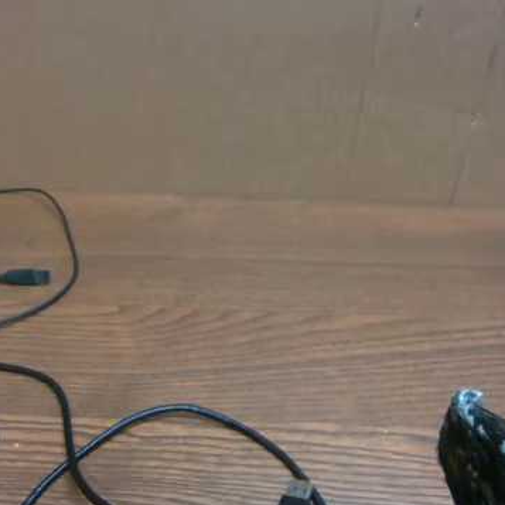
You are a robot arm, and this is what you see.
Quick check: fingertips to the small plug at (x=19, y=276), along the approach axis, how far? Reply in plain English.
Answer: I'd say 304mm.
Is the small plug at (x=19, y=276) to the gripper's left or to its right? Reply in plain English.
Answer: left
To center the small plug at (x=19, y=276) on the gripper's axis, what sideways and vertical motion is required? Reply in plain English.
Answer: Move the gripper 191mm to the left and 134mm down.
